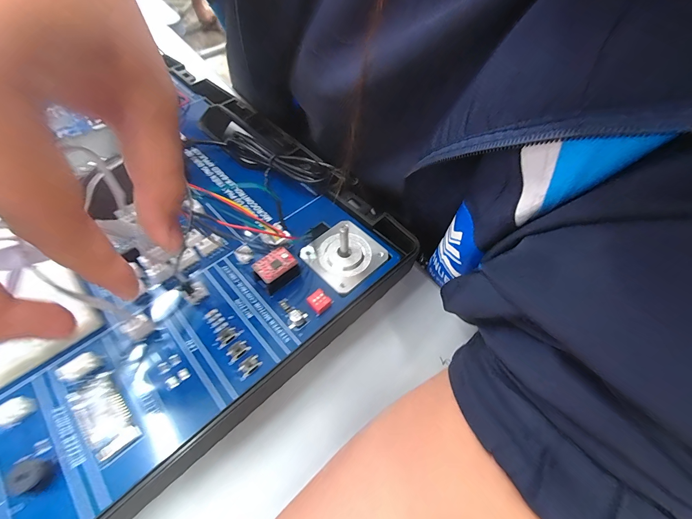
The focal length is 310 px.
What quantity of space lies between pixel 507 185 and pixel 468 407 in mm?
92

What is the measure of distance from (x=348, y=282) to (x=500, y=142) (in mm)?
101

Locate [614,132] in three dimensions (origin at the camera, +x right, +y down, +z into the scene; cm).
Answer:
(8.3, -3.9, 9.7)

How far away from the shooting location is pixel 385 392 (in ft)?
0.587

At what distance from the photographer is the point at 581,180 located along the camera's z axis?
0.369ft

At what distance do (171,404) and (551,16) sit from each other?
217 millimetres

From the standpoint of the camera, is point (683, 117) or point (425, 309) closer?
point (683, 117)

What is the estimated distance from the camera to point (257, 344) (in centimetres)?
16.1

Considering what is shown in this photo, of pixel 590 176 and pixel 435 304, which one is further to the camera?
pixel 435 304

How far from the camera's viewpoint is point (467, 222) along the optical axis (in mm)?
164

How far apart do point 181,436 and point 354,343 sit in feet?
0.336

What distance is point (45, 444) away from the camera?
13.5cm

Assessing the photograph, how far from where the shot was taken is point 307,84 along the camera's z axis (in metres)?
0.216

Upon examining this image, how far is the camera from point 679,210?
0.084 meters

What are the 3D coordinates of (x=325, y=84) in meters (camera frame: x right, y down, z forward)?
(-0.013, -0.112, 0.200)

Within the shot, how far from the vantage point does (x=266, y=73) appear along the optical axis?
0.777 feet

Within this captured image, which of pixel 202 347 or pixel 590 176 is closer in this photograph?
pixel 590 176

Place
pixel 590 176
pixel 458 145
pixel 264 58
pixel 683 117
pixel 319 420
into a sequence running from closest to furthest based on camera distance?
pixel 683 117 → pixel 590 176 → pixel 458 145 → pixel 319 420 → pixel 264 58

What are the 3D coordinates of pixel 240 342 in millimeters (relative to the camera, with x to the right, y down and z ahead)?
(-54, 43, 162)

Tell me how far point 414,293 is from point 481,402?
0.350 ft

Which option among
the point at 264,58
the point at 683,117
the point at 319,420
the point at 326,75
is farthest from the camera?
the point at 264,58

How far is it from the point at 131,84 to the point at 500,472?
175 mm

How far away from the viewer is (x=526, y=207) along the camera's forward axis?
0.128m
